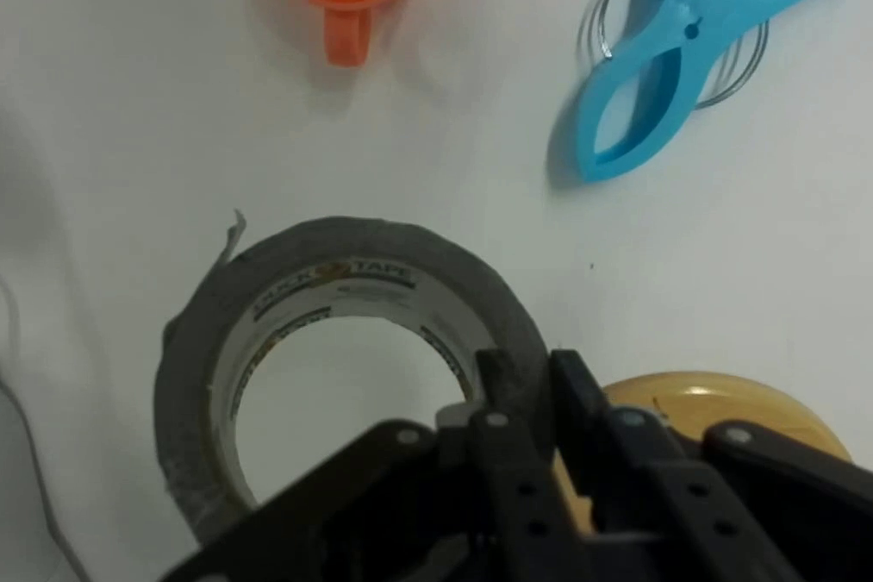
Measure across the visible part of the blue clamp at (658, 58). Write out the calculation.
Real size: about 3.1 cm
Edge pixels: (634, 36), (699, 96)
Size in pixels = sqrt((699 - 634)^2 + (96 - 36)^2) = 88 px
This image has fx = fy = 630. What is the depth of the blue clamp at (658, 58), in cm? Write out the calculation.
Distance = focal length * real size / size in pixels = 630 * 3.1 / 88 = 22.2 cm
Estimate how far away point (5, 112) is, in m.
0.27
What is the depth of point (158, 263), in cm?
28.7
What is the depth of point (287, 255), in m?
0.17
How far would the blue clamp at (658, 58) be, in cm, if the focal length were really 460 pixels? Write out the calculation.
Distance = focal length * real size / size in pixels = 460 * 3.1 / 88 = 16.2 cm
